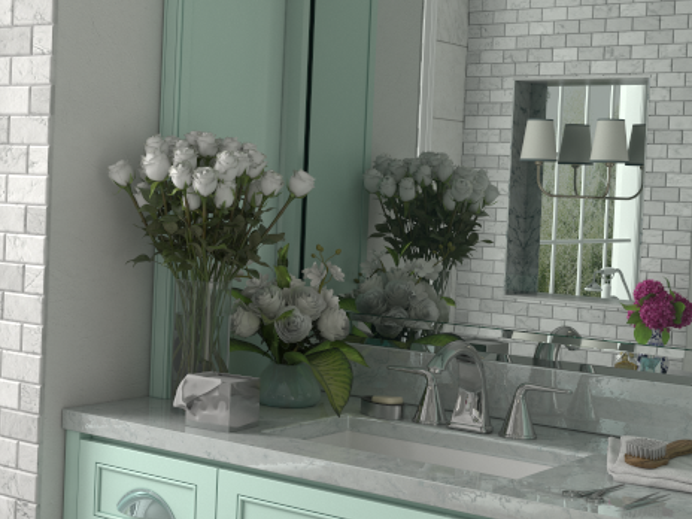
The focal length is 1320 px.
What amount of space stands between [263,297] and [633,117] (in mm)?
927

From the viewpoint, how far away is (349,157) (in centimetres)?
339

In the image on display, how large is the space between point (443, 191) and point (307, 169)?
41cm

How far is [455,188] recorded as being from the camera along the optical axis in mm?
3223

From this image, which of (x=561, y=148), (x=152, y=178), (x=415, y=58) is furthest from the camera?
(x=415, y=58)

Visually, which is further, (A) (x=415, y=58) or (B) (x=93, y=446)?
(A) (x=415, y=58)

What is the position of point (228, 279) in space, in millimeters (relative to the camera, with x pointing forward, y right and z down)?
(2994, -267, 46)

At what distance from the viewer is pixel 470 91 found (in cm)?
320

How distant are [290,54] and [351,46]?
0.18 metres

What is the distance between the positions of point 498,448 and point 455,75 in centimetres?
91

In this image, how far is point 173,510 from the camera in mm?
2801

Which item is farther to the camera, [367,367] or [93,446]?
[367,367]

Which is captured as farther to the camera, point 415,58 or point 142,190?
point 415,58

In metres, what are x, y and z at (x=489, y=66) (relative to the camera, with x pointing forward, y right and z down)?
(3.17, 0.34, -0.46)

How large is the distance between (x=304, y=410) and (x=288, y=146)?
2.44ft

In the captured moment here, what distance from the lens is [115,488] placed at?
2.89 m

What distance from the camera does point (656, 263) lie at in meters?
2.96

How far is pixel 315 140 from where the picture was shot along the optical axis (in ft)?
11.3

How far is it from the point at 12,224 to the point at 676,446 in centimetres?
149

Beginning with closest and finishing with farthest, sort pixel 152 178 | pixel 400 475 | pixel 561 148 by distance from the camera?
pixel 400 475 < pixel 152 178 < pixel 561 148

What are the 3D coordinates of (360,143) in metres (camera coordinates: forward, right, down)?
(3.37, 0.03, -0.29)

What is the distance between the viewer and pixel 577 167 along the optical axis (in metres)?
3.05

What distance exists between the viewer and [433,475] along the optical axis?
98.1 inches
